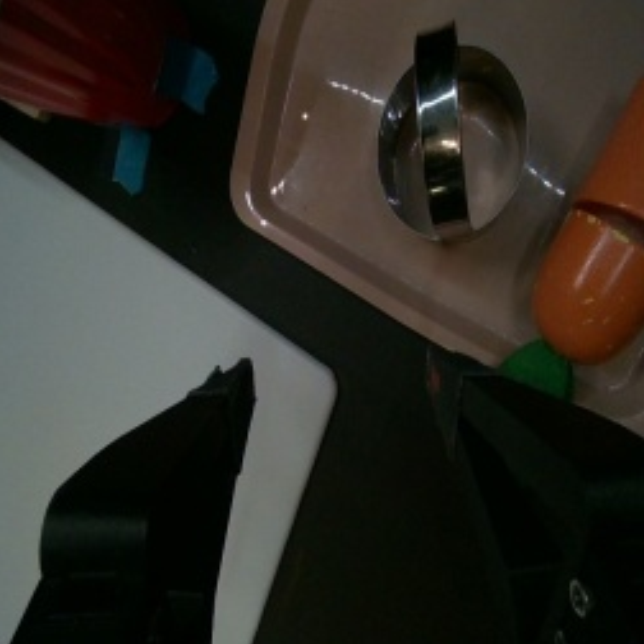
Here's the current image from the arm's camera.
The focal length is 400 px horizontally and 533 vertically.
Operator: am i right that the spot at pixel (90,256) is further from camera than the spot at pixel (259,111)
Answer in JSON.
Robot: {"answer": true}
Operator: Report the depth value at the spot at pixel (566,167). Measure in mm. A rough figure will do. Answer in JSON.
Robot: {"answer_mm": 159}
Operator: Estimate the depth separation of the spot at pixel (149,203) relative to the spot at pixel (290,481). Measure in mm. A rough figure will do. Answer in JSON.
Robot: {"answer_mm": 32}
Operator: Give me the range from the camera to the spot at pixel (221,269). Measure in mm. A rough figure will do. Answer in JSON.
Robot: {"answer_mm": 221}
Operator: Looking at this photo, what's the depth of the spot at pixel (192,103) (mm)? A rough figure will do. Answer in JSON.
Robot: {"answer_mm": 222}
